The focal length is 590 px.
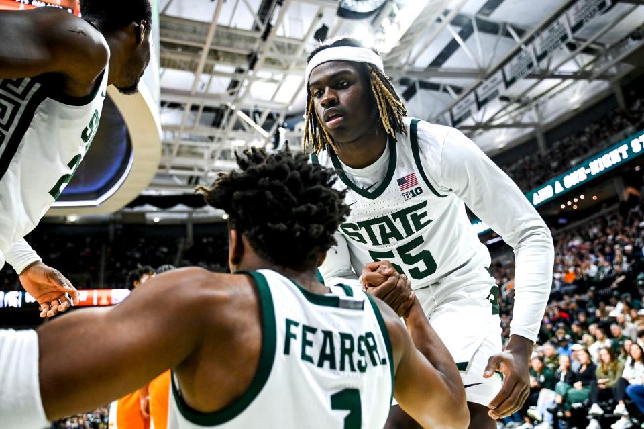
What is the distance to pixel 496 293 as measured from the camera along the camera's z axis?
8.68 feet

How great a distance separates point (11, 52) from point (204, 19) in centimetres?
1223

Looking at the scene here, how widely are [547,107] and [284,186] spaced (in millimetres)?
21424

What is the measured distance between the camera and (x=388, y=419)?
7.47 ft

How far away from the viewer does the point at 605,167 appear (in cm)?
798

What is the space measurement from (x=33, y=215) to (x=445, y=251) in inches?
65.3

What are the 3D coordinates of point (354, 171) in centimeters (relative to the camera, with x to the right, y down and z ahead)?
(15, -19, 265)

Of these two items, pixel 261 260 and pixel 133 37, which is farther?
pixel 133 37

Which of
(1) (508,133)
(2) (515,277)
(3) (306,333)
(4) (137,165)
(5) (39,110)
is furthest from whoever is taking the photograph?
(1) (508,133)

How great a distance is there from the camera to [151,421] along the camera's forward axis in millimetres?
3635

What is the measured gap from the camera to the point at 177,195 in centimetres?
2205

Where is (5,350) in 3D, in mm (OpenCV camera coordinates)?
(-597, 255, 1104)

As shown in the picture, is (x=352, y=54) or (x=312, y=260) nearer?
(x=312, y=260)

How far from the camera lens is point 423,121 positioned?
2.72 m

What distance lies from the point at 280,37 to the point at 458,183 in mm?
10661

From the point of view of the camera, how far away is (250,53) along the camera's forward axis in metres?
12.6

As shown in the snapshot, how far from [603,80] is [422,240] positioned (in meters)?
19.0

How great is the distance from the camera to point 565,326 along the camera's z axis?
12.1m

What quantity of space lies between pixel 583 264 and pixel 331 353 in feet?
51.8

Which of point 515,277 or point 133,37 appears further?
point 515,277

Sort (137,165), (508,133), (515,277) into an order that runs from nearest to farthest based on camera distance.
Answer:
(515,277) → (137,165) → (508,133)

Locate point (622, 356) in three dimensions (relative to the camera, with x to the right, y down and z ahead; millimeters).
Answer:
(4132, 1944, 8055)

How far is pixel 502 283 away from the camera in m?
18.9
